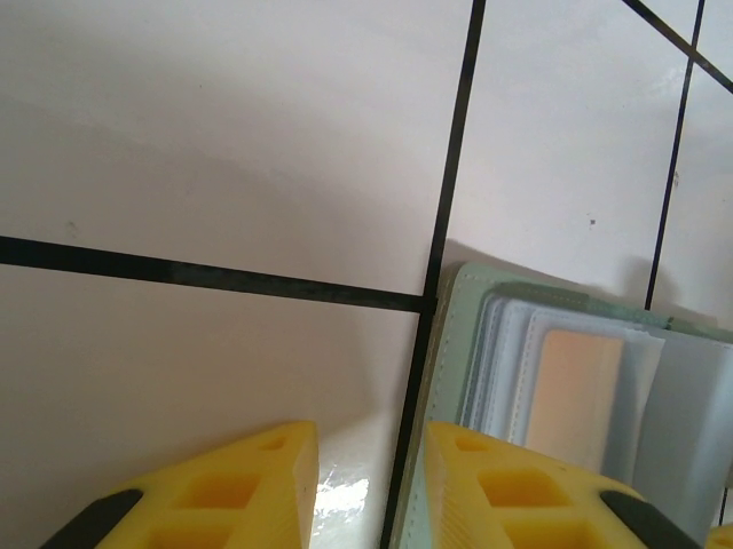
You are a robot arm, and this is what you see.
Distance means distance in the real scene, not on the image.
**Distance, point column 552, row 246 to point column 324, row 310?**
7.3 cm

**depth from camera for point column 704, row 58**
16.3 cm

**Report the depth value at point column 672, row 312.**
16.9 cm

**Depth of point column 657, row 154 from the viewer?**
15.3 cm

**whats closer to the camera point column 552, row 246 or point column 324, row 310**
point column 324, row 310

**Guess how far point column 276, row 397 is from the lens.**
8.8 cm

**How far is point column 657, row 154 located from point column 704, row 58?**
4.5 cm

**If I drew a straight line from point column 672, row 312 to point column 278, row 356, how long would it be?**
15.5 cm

